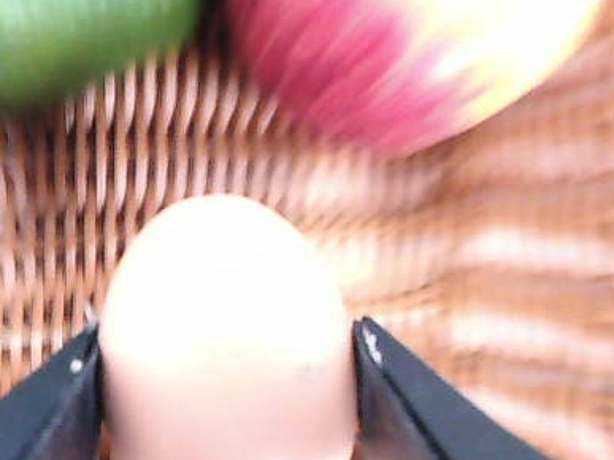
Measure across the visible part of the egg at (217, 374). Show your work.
Actual span: about 3.8 cm
Edge pixels: (104, 382), (353, 366)
Span in the image = sqrt((353 - 104)^2 + (382 - 366)^2) = 250 px
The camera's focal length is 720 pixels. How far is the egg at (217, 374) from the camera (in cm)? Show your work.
Distance from the camera = focal length * actual span / span in the image = 720 * 3.8 / 250 = 10.9 cm
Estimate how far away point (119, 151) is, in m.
0.19
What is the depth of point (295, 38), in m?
0.14
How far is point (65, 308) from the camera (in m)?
0.19
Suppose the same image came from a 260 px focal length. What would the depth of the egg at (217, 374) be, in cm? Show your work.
Distance from the camera = focal length * actual span / span in the image = 260 * 3.8 / 250 = 4.0 cm
